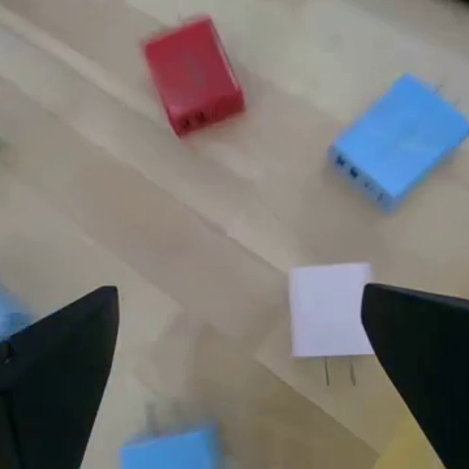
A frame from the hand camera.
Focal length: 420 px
If every pixel's x is replaced by image width minus x, does the red charger block at (201, 91) then sit to the left or right of the blue block at (409, 130)?
A: right
B: left
A
Moving the center of a region of interest from the blue block at (409, 130) over to the red charger block at (201, 91), is the horizontal move to the right or left?
A: right
B: left
B
